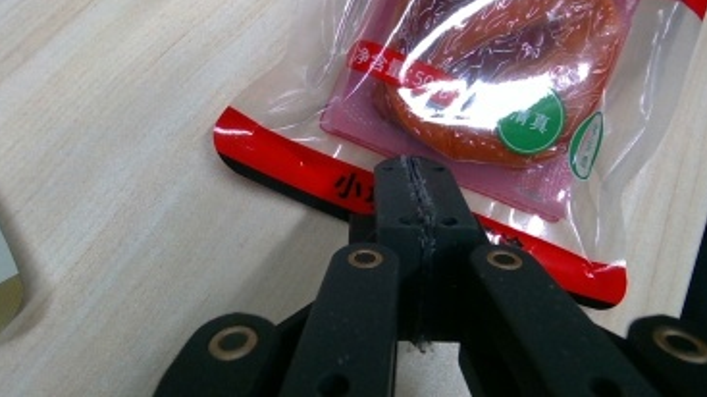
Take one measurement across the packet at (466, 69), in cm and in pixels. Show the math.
Real size ≈ 12.7 cm
Opposite edges: (294, 20), (664, 127)
Size in the image = sqrt((664 - 294)^2 + (127 - 20)^2) = 385 px
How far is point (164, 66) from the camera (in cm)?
11.5
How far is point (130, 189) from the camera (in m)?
0.104
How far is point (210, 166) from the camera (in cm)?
11.0
